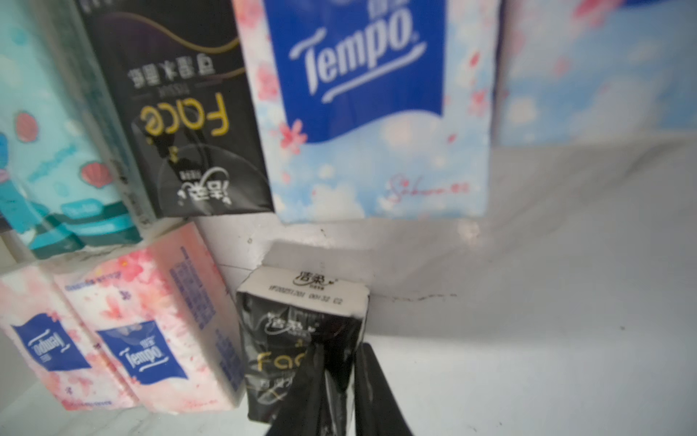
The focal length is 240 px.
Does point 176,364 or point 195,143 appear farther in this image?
point 176,364

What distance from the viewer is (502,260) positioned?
3.27 inches

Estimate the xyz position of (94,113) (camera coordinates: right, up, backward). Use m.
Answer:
(-0.070, 0.028, -0.070)

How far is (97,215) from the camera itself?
75 millimetres

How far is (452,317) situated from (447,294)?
1.0 centimetres

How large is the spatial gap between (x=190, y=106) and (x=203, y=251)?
0.194 feet

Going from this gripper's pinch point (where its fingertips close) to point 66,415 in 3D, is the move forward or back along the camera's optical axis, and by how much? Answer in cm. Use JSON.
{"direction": "forward", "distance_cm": 9.6}

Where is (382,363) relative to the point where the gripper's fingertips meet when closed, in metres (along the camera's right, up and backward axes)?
(0.018, -0.010, -0.014)

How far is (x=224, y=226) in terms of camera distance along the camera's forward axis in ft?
0.331

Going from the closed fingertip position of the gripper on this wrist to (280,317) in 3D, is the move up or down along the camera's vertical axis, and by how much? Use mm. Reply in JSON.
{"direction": "up", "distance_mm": 19}

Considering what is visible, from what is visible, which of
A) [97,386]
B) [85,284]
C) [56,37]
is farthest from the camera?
[97,386]

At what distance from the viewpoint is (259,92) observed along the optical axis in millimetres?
53

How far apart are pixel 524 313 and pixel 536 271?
1.6cm

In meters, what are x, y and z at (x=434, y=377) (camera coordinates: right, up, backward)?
(0.041, -0.064, -0.106)

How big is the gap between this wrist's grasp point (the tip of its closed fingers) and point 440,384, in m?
0.048

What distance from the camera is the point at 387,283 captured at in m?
0.095

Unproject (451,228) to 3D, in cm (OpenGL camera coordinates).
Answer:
(3.8, -0.3, -8.3)

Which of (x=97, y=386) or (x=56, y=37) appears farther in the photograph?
(x=97, y=386)

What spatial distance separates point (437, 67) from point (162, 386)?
0.141 meters

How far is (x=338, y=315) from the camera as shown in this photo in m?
0.081

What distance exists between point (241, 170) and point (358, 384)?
0.069m

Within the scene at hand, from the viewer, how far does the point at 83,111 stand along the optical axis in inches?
2.67

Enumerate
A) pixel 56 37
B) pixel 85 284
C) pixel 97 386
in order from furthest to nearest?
pixel 97 386 → pixel 85 284 → pixel 56 37

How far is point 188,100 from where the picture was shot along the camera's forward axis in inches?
2.49

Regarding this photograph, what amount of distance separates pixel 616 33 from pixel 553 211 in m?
0.050

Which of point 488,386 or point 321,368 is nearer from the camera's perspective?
point 321,368

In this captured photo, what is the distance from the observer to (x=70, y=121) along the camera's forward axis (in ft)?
0.218
